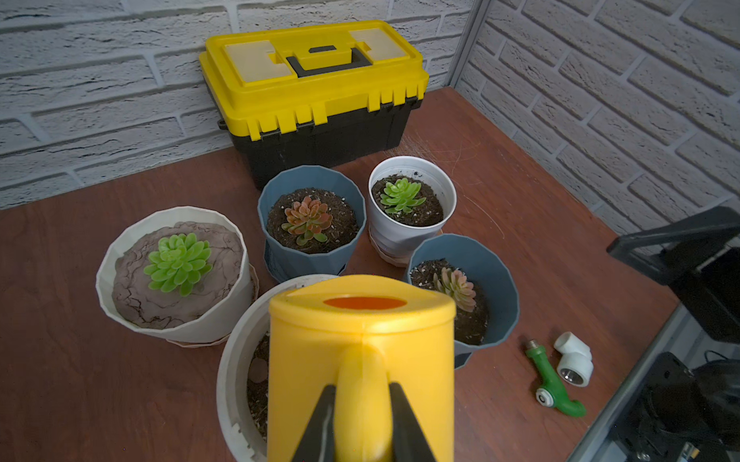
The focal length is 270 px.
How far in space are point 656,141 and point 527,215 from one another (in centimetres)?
27.1

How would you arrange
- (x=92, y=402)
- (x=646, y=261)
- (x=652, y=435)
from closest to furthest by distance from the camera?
(x=646, y=261) < (x=92, y=402) < (x=652, y=435)

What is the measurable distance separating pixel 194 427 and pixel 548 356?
510 millimetres

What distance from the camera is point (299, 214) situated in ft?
1.16

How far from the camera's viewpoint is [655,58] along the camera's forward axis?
0.52 metres

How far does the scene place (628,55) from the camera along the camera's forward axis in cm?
54.2

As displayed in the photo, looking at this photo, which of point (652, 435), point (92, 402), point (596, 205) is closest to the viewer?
point (92, 402)

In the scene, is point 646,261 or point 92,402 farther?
point 92,402

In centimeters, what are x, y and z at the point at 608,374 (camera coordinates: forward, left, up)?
(43.1, -38.2, -21.5)

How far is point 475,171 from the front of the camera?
2.066ft

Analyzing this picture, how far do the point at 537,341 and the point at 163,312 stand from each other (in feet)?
1.72

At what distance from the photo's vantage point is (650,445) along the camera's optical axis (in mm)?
368

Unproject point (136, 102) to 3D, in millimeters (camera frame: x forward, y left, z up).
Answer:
(444, 392, 201)

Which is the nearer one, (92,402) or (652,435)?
(92,402)

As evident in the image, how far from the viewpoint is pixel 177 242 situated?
282mm

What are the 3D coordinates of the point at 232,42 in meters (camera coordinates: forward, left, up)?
(0.438, 0.224, 0.285)

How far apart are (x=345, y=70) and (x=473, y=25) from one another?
53.1 centimetres

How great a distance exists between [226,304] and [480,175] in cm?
56.9

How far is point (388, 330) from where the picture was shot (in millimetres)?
82

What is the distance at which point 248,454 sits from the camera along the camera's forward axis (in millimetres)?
192

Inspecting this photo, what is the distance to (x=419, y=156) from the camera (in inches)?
24.56

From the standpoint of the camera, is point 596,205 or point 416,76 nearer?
point 416,76

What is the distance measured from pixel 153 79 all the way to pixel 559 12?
0.81 metres
